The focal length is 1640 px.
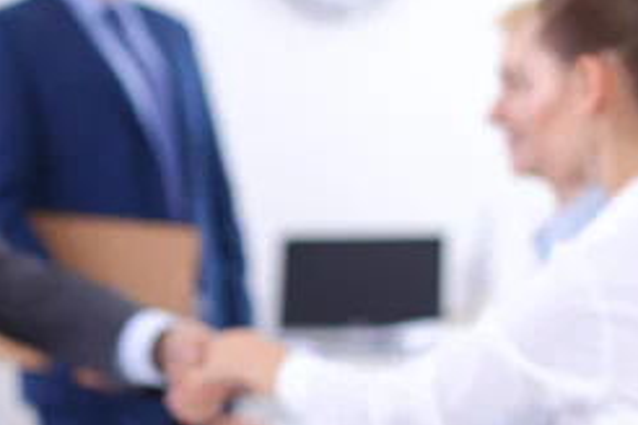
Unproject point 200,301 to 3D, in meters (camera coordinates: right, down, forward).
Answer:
(-0.26, 0.20, 3.65)

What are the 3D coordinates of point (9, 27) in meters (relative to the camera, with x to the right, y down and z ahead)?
(-0.66, -0.39, 3.46)

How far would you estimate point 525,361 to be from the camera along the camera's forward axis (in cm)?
204

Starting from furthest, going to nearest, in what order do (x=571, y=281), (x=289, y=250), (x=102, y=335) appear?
(x=289, y=250), (x=102, y=335), (x=571, y=281)

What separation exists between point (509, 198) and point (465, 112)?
308 mm

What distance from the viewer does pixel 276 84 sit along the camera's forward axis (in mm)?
5198

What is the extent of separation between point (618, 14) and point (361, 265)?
2.51 m

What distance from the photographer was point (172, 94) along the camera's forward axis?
12.0 feet

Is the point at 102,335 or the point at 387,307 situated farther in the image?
the point at 387,307

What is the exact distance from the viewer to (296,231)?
5.21m

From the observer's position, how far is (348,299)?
15.1 feet

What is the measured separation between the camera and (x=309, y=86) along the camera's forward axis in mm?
5224

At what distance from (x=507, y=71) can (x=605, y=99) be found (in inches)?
22.9

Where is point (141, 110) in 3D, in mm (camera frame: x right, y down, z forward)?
(-383, -222, 3546)

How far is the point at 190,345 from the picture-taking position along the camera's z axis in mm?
2565

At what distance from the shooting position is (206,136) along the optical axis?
12.1 ft

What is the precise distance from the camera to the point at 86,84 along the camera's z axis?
137 inches

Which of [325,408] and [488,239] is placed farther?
[488,239]

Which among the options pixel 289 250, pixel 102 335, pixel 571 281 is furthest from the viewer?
pixel 289 250

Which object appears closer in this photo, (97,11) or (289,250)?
(97,11)

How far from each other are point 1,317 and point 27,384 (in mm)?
760

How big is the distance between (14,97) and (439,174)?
2150 mm

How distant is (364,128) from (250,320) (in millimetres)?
1684
